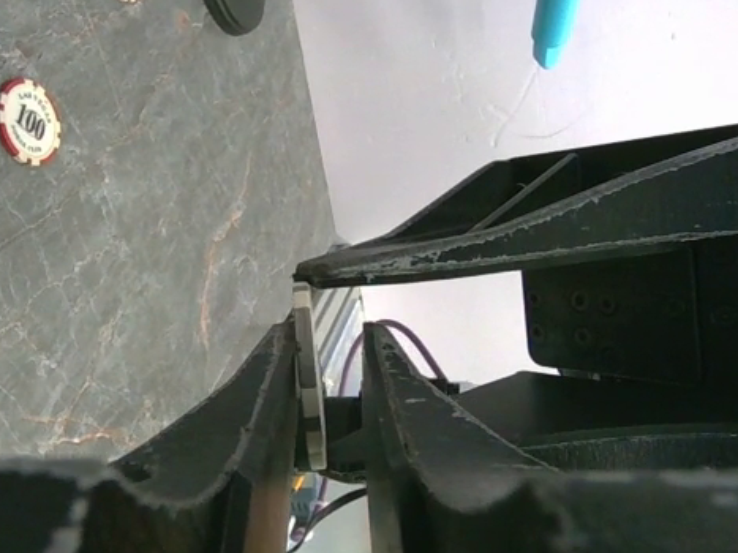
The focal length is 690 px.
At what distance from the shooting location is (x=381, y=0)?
0.705m

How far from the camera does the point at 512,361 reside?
0.881 metres

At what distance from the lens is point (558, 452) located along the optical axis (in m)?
0.145

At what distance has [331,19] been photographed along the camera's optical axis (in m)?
0.720

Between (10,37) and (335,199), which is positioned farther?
(335,199)

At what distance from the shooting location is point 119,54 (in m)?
0.384

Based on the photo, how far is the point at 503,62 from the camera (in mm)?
714

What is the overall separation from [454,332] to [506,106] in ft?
0.964

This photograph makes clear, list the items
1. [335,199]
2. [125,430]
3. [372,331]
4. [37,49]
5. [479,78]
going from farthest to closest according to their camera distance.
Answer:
[335,199]
[479,78]
[125,430]
[37,49]
[372,331]

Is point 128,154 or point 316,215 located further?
point 316,215

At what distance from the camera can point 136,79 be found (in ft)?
1.314

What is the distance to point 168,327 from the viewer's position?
0.423m

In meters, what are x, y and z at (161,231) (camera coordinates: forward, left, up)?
(0.419, 0.129, 0.028)

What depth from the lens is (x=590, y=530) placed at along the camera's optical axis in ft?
0.108

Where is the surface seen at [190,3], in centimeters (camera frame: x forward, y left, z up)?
(47.2, 12.7, 19.3)

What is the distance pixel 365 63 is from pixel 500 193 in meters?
0.590

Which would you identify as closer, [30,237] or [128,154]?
[30,237]

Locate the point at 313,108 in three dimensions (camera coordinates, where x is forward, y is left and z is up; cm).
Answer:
(73.3, 6.1, 18.2)

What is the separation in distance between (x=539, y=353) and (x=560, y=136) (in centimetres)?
58.1

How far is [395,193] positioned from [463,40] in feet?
0.610

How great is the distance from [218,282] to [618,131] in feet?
1.517

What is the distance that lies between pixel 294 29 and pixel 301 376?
63.3cm

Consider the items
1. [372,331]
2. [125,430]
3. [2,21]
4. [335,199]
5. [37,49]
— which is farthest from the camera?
[335,199]
